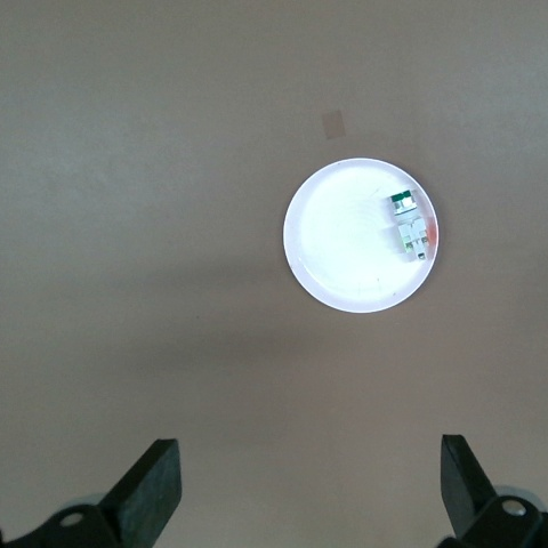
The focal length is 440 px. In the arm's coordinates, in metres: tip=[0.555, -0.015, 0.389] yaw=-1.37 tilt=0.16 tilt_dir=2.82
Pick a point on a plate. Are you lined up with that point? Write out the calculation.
Plate: pixel (344, 248)
Going straight down, the gripper lands at: (358, 257)
Offset right in the image ≈ -0.017 m
Offset up in the image ≈ 0.012 m
Image right, in the arm's axes = (cos(yaw), sin(yaw)) = (cos(-1.37), sin(-1.37)) = (0.199, -0.980)
Image up, in the arm's axes = (-sin(yaw), cos(yaw)) = (0.980, 0.199)
Move = offset right * image right + offset up * image up = -0.017 * (0.199, -0.980) + 0.012 * (0.980, 0.199) = (0.008, 0.019) m
Target = tip + move = (0.555, -0.015) + (0.008, 0.019) = (0.563, 0.004) m
Length of the move = sqrt(0.008^2 + 0.019^2) = 0.021 m
Lined up (within 0.02 m)? 0.021 >= 0.02, so no
